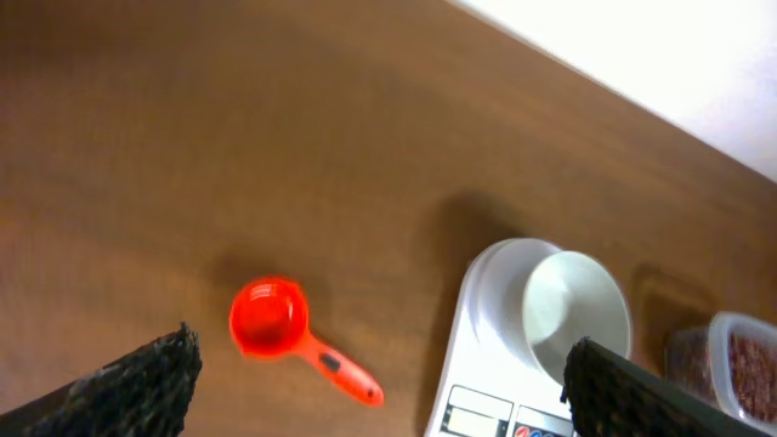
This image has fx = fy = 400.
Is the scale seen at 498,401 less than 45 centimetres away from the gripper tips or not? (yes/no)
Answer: yes
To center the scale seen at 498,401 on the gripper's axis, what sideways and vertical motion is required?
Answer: right by 4.0 inches, then down by 9.3 inches
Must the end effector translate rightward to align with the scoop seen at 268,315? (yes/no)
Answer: no
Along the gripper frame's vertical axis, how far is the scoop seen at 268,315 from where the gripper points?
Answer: down by 5.3 inches
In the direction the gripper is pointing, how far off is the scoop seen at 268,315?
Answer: approx. 7.0 inches
